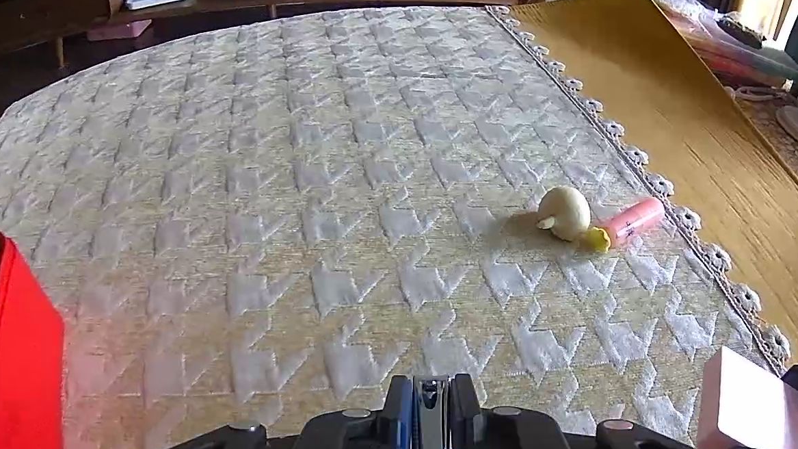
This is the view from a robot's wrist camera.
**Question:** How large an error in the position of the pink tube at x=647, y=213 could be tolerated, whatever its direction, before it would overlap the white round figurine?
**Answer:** 9 mm.

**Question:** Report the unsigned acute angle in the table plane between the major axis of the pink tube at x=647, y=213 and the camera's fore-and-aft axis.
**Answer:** 55°.

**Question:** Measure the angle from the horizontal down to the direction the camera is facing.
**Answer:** 44°.

